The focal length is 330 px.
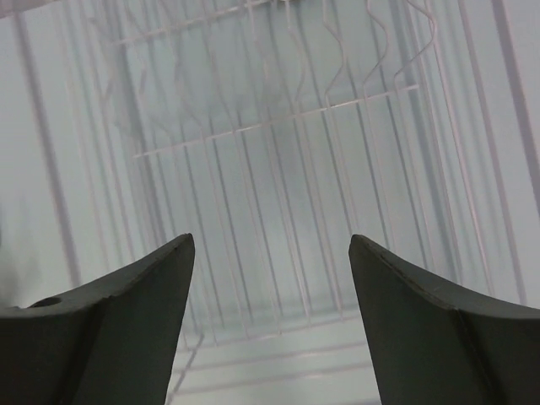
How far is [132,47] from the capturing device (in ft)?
1.084

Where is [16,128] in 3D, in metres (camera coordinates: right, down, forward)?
(-0.277, -0.082, 0.351)

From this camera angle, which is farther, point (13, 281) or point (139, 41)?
point (13, 281)

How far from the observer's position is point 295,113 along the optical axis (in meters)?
0.311

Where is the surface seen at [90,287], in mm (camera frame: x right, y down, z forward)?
(-50, 22, 89)

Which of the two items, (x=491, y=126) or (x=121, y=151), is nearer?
(x=491, y=126)

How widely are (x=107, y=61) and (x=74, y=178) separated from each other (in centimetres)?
12.6

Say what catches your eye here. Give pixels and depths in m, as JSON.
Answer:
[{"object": "rack", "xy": [270, 245], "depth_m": 0.318}]

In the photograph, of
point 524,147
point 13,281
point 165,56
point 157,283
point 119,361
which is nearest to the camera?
point 119,361

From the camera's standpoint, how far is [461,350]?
6.2 cm

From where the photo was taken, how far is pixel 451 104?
0.292 metres

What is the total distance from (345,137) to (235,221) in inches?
5.16

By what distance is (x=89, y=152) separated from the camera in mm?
340

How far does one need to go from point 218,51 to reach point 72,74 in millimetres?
158

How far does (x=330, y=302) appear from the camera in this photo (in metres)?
0.312

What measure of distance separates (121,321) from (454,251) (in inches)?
11.58

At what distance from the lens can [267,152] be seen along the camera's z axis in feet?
1.036

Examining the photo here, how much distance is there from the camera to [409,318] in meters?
0.086
